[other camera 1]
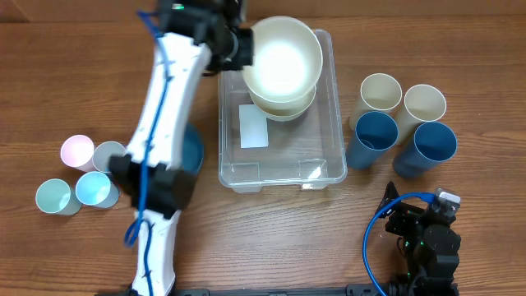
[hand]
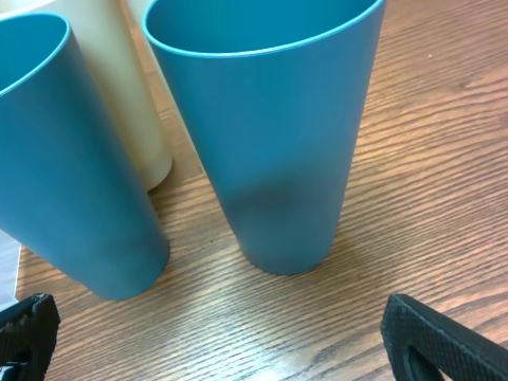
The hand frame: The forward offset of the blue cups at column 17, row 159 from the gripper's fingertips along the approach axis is 5 cm.
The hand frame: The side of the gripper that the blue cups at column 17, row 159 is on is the left.
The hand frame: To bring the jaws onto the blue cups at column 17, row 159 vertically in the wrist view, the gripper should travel 3 cm up.
